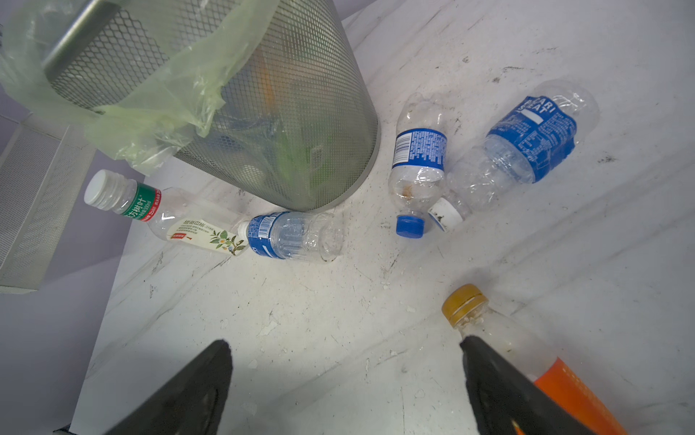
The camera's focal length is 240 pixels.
The lateral correction needed for the white-capped bottle located at 532,139 is to the right.
Centering the tool tip on the orange bottle located at 469,314 calls for a sideways translation of 0.11 meters right.
Counting only the direction the gripper points, the orange bottle located at 469,314 is ahead of the jaw tips by 0.09 meters.
For the arm to point straight at the white-capped bottle located at 532,139, its up/down shift in the gripper's own frame is 0.04 meters up.
